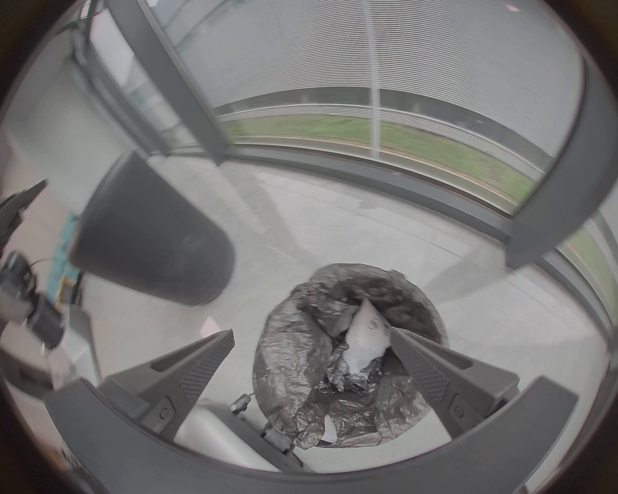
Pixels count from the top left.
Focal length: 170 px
**Question:** Depth estimate for the point at (386, 207), please. Answer in a sentence.
**Answer:** From where the picture was taken, the point at (386, 207) is about 20.3 in away.

**Question:** Give me the depth of the point at (217, 311). Answer in a sentence.
**Answer:** Judging by eye, the point at (217, 311) is 19.5 in from the camera.

**Question:** Determine whether the point at (302, 250) is positioned at a distance of less than 10 in from the camera. (yes/no)
**Answer:** No

**Question:** Please tell me the depth of the point at (345, 238) as seen from the camera. Answer in a sentence.
**Answer:** Seen from the camera, the point at (345, 238) lies at a depth of 19.8 in.

**Question:** How long would a straight line from the point at (217, 311) to the point at (386, 207) be? Answer in a sentence.
**Answer:** The vector from the point at (217, 311) to the point at (386, 207) has a length of 25.8 in.

**Question:** Which one is deeper in the image, the point at (189, 244) or the point at (283, 94)? Answer in a sentence.
**Answer:** Given the point at (283, 94) and the point at (189, 244), the farther one from the lens is the point at (283, 94).

**Question:** The point at (343, 224) — depth? Answer in a sentence.
**Answer:** From the viewpoint of this photo, the point at (343, 224) is 20.6 in away.

**Question:** The point at (343, 224) to the point at (283, 94), how far? Answer in a sentence.
**Answer:** The 3D distance between the point at (343, 224) and the point at (283, 94) comes to 20.7 in.

